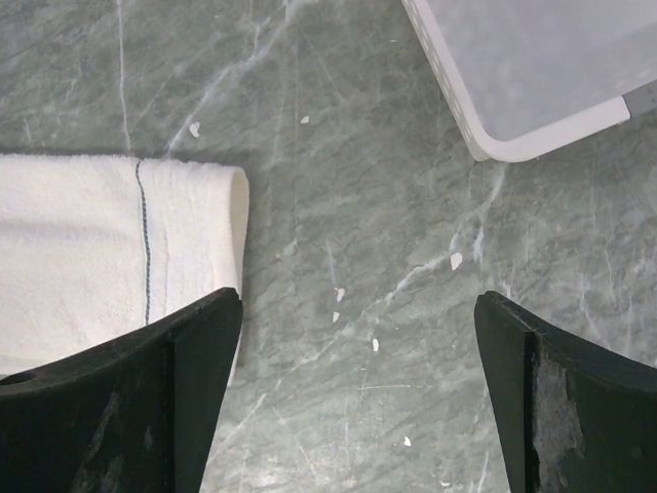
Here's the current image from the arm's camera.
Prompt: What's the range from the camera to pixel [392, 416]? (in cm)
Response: 28.9

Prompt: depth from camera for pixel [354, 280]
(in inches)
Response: 11.5

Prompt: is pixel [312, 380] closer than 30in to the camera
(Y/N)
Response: Y

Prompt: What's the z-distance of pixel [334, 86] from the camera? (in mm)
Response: 289

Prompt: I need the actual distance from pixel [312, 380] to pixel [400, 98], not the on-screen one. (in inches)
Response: 7.6

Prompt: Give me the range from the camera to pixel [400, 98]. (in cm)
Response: 28.0

